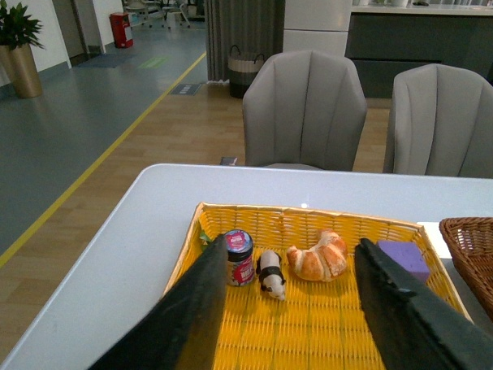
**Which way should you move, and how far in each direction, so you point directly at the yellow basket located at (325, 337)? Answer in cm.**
right: 7.8 centimeters, down: 32.4 centimeters

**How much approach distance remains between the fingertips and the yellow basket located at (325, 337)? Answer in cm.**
18.6 centimeters

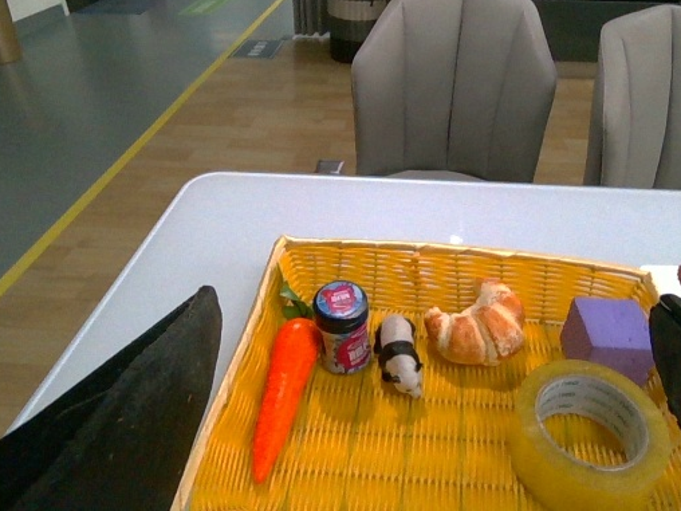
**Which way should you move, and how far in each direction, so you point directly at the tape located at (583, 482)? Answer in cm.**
right: 13.0 centimeters, down: 28.2 centimeters

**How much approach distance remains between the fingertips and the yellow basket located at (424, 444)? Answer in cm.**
19.9 centimeters

